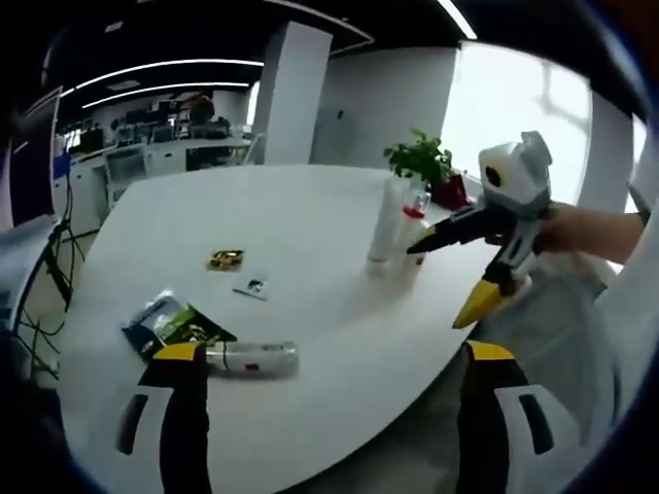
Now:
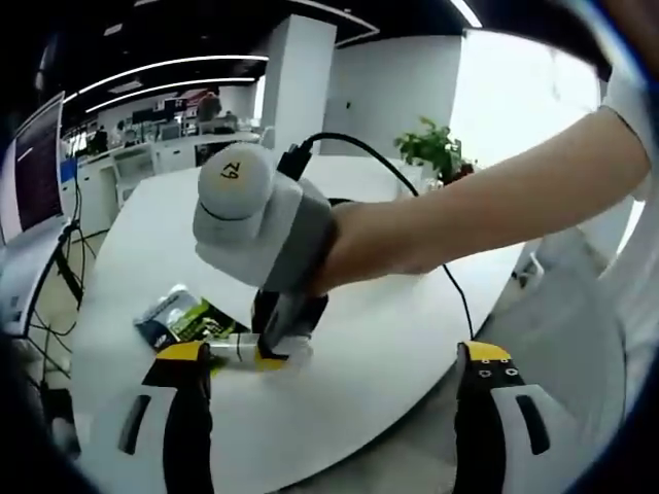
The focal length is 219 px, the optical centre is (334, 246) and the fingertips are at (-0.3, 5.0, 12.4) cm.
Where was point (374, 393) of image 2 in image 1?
[364, 400]
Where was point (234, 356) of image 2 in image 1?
[220, 364]
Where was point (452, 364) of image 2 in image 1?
[441, 373]
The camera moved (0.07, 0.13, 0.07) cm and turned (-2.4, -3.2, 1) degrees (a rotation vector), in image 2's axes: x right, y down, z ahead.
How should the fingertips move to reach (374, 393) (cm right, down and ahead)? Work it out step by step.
Match in image 1: (364, 400)
Lens distortion: too large to triangulate
Estimated depth ≈ 20.1 cm
Right of the camera ≈ 4.5 cm
Down from the camera ≈ 16.4 cm
From the fingertips = (right, down, depth) - fingertips = (4.5, 16.4, 20.1) - (-0.3, 5.0, 12.4) = (4.8, 11.4, 7.7) cm
Between the fingers? no
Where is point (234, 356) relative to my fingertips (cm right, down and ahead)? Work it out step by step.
Match in image 1: (220, 364)
Lens distortion: too large to triangulate
Estimated depth ≈ 19.9 cm
Right of the camera ≈ -10.9 cm
Down from the camera ≈ 12.0 cm
From the fingertips = (right, down, depth) - fingertips = (-10.9, 12.0, 19.9) - (-0.3, 5.0, 12.4) = (-10.6, 7.0, 7.5) cm
Between the fingers? no
